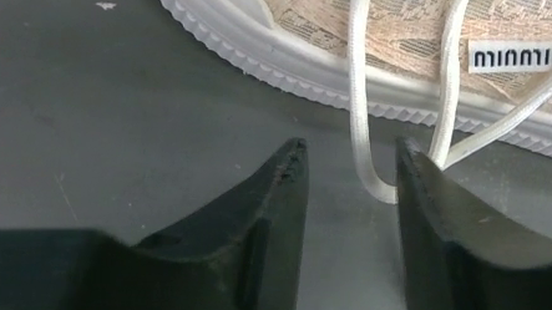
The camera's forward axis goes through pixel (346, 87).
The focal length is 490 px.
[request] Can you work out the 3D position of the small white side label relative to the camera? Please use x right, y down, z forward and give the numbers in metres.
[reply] (0.041, -0.009, 0.142)
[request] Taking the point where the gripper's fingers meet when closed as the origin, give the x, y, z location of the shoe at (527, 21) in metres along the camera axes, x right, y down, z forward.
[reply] (0.050, -0.038, -0.012)
